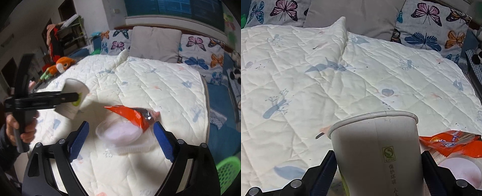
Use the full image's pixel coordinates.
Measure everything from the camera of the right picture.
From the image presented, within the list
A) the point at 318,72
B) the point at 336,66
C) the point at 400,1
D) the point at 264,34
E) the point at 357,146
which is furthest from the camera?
the point at 400,1

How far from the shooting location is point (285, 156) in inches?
6.73

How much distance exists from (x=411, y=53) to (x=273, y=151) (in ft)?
1.31

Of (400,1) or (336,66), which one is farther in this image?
(400,1)

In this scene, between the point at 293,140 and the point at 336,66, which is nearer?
the point at 293,140

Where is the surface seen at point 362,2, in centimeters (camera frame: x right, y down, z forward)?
(-1.2, -58.6, 83.3)

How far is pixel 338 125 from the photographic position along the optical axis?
0.327ft

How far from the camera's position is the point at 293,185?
72 mm

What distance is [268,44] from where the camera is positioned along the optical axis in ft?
1.06

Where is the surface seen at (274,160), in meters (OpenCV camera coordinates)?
(-0.112, 0.075, 0.164)

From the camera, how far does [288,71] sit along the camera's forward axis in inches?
10.53

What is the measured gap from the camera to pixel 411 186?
3.25 inches

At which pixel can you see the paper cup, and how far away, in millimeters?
[378, 169], 83 millimeters

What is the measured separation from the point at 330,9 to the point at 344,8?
0.09m

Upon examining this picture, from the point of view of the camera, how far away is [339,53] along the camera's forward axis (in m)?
0.32

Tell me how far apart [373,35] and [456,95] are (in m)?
0.73

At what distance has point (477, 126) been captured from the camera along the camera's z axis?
0.893ft

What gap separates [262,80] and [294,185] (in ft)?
0.80
